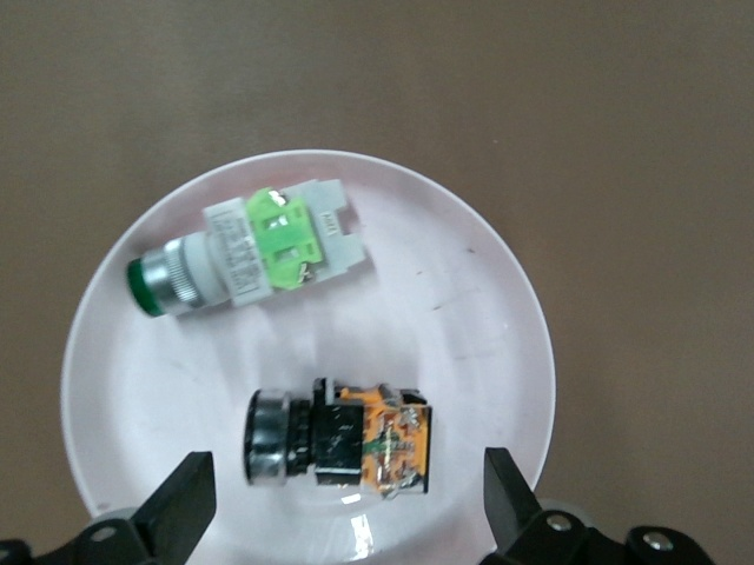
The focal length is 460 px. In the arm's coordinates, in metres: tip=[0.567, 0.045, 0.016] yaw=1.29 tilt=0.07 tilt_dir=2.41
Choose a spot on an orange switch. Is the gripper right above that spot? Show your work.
Orange switch: pixel (343, 439)
Where the gripper would land: (352, 460)
Offset right in the image ≈ -0.003 m
Offset up in the image ≈ 0.008 m
Image right, in the arm's axes = (cos(yaw), sin(yaw)) = (cos(1.29), sin(1.29)) = (0.277, 0.961)
Image up, in the arm's axes = (-sin(yaw), cos(yaw)) = (-0.961, 0.277)
Move = offset right × image right + offset up × image up = -0.003 × (0.277, 0.961) + 0.008 × (-0.961, 0.277) = (-0.009, -0.001) m
Goal = tip + move = (0.567, 0.045) + (-0.009, -0.001) = (0.558, 0.044) m
Distance to move = √((-0.009)² + (-0.001)²) = 0.009 m
Lined up (within 0.02 m)? 0.009 < 0.02, so yes
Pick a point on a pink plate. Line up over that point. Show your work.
Pink plate: pixel (495, 296)
Where the gripper would land: (352, 460)
Offset right in the image ≈ 0.059 m
Offset up in the image ≈ 0.058 m
Image right, in the arm's axes = (cos(yaw), sin(yaw)) = (cos(1.29), sin(1.29)) = (0.277, 0.961)
Image up, in the arm's axes = (-sin(yaw), cos(yaw)) = (-0.961, 0.277)
Move = offset right × image right + offset up × image up = 0.059 × (0.277, 0.961) + 0.058 × (-0.961, 0.277) = (-0.039, 0.073) m
Goal = tip + move = (0.567, 0.045) + (-0.039, 0.073) = (0.528, 0.118) m
Distance to move = √((-0.039)² + 0.073²) = 0.083 m
Lined up to begin with (within 0.02 m)? 0.083 ≥ 0.02, so no
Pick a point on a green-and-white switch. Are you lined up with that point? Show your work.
Green-and-white switch: pixel (253, 252)
Where the gripper would land: (352, 460)
Offset right in the image ≈ -0.032 m
Offset up in the image ≈ 0.075 m
Image right, in the arm's axes = (cos(yaw), sin(yaw)) = (cos(1.29), sin(1.29)) = (0.277, 0.961)
Image up, in the arm's axes = (-sin(yaw), cos(yaw)) = (-0.961, 0.277)
Move = offset right × image right + offset up × image up = -0.032 × (0.277, 0.961) + 0.075 × (-0.961, 0.277) = (-0.081, -0.010) m
Goal = tip + move = (0.567, 0.045) + (-0.081, -0.010) = (0.486, 0.035) m
Distance to move = √((-0.081)² + (-0.010)²) = 0.082 m
Lined up (within 0.02 m)? 0.082 ≥ 0.02, so no
